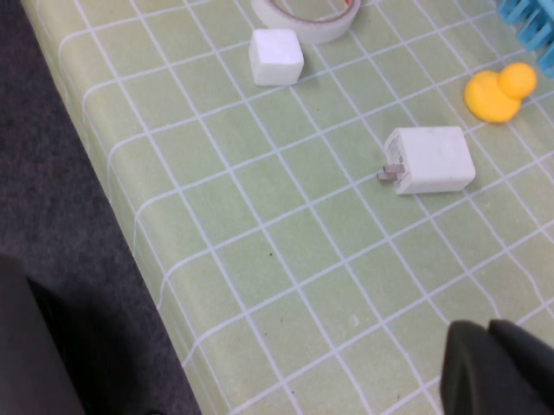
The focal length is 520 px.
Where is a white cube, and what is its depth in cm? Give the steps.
Position in the image: (277, 57)
Opposite edges: (249, 57), (303, 57)
Span in pixels = 303 - 249 = 54 px
True span ≈ 4.0 cm
Depth = focal length × true span / span in pixels = 520 × 4.0 / 54 = 38.5 cm
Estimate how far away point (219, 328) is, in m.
0.319
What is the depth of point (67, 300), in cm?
80.8
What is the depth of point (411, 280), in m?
0.361
